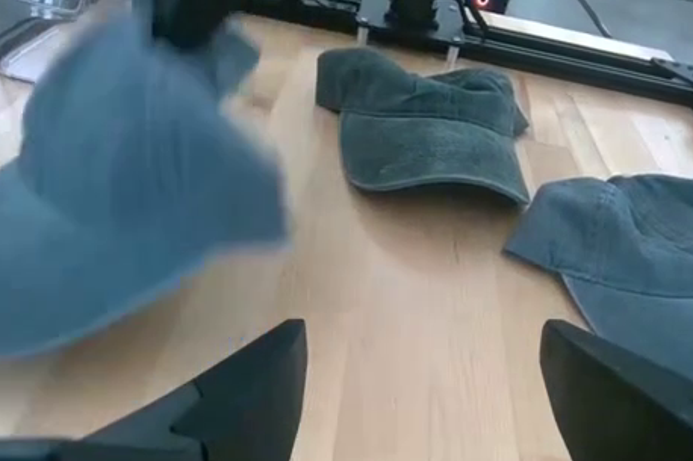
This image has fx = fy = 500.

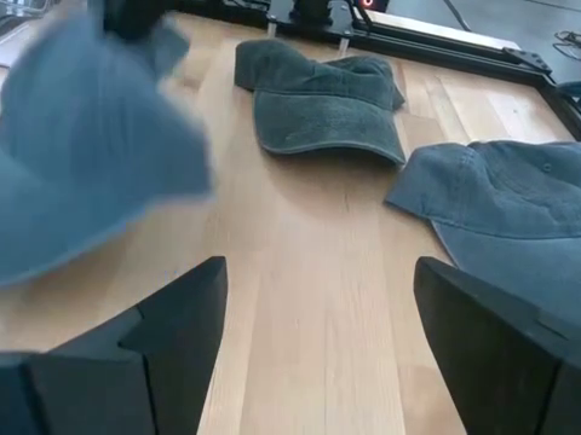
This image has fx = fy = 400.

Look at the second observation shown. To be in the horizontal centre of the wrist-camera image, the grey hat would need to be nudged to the right.
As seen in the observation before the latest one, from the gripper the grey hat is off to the left.
